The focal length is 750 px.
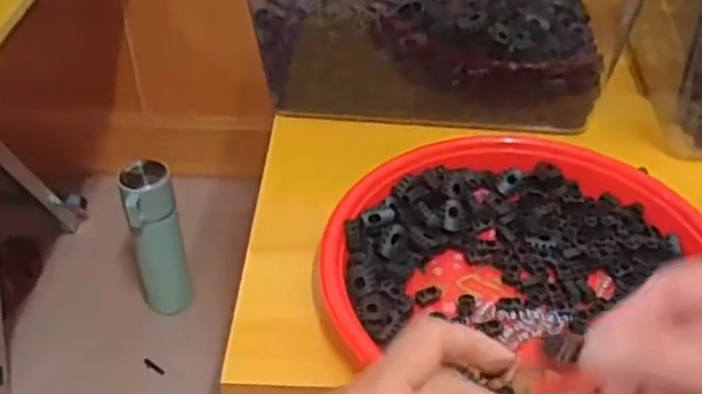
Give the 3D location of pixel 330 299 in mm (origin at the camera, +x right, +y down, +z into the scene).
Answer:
(-11, 58, 420)

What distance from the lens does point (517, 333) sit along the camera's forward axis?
42.5 cm

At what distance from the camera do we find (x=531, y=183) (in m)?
0.517

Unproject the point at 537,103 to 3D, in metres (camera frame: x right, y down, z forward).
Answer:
(0.141, -0.071, 0.566)

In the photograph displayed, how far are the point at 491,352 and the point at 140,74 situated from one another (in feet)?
3.243

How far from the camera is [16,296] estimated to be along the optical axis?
3.721 feet

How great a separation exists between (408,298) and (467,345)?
0.372 ft

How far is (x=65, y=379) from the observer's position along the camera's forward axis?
3.323 ft

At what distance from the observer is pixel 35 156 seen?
4.492 feet

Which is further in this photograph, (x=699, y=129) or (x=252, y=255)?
(x=699, y=129)

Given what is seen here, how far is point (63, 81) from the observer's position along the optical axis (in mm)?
1392

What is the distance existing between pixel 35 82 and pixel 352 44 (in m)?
0.986

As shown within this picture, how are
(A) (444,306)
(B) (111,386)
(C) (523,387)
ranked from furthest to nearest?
(B) (111,386), (A) (444,306), (C) (523,387)

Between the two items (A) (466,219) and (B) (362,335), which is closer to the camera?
(B) (362,335)

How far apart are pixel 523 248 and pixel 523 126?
0.141 metres

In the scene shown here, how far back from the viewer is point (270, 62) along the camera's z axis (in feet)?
1.904

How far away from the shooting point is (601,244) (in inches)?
18.69

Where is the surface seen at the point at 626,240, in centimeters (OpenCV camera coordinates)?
(17.5, 2.7, 47.6)

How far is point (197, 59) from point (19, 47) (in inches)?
14.91

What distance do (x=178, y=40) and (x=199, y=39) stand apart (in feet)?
0.106

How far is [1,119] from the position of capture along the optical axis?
1315mm

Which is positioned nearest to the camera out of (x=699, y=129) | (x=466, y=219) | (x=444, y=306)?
(x=444, y=306)

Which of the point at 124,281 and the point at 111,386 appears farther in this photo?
the point at 124,281
